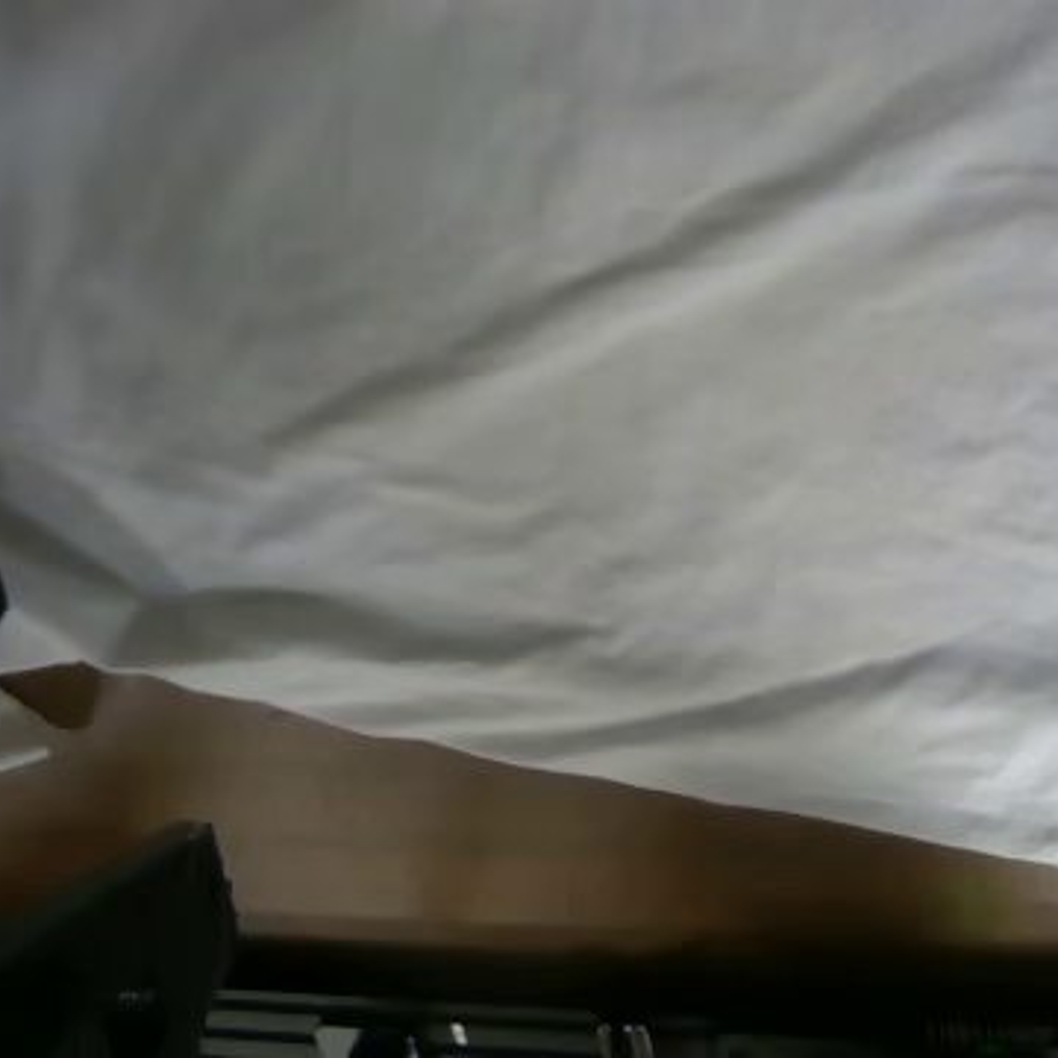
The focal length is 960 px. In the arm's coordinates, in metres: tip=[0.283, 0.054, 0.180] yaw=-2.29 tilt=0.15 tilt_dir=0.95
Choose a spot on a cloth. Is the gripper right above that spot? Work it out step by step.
Cloth: pixel (633, 392)
Spot straight below the gripper: (782, 359)
Gap right in the picture: about -0.043 m
Gap up in the picture: about -0.012 m
Picture right, in the arm's axes = (cos(yaw), sin(yaw)) = (cos(-2.29), sin(-2.29)) = (-0.659, -0.752)
Picture up, in the arm's axes = (-sin(yaw), cos(yaw)) = (0.752, -0.659)
Move = gap right * picture right + gap up * picture up = -0.043 * (-0.659, -0.752) + (-0.012) * (0.752, -0.659) = (0.019, 0.040) m
New position = tip + move = (0.283, 0.054) + (0.019, 0.040) = (0.302, 0.094) m
Length of the move = sqrt(0.019^2 + 0.040^2) = 0.044 m
Lined up (within 0.02 m)? 0.044 >= 0.02, so no
